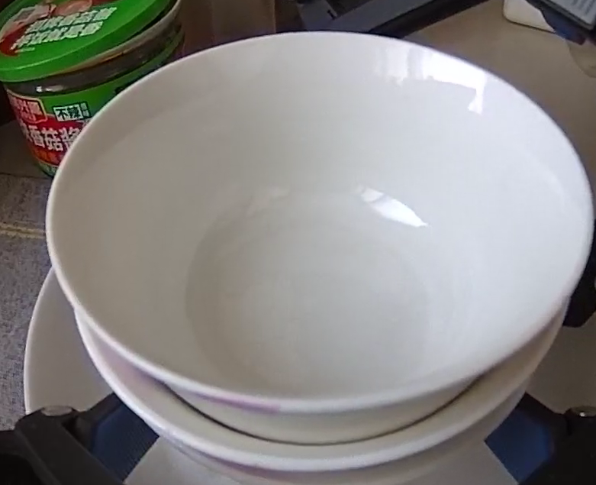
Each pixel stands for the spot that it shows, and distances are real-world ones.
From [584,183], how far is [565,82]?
0.261 m

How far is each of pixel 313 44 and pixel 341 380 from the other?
0.273 feet

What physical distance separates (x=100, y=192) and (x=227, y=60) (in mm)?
48

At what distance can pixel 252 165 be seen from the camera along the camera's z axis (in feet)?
0.491

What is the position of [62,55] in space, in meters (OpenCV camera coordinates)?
(-0.097, -0.076, 0.210)

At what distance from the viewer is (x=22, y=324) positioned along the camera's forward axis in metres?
0.216

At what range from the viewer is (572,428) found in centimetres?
9.8

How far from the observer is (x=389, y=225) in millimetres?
150

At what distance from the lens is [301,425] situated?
8.1 cm

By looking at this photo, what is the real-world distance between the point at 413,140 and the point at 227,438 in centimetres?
9.3

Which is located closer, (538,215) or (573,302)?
(538,215)

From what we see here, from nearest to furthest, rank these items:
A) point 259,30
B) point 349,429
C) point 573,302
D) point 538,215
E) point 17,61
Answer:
point 349,429 → point 538,215 → point 573,302 → point 17,61 → point 259,30

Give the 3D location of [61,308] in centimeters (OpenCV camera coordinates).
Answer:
(-7.5, 2.1, 17.0)

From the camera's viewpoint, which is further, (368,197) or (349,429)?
(368,197)

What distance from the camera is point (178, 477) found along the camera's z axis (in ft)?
0.567

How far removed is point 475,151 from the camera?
133 millimetres

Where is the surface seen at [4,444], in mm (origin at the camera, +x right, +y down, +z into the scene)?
(-52, 35, 86)

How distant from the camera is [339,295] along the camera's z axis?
13.8 centimetres

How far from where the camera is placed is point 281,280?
140mm

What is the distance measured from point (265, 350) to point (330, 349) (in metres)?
0.015

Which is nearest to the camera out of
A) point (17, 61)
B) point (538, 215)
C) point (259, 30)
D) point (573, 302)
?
point (538, 215)

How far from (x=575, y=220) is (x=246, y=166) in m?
0.084
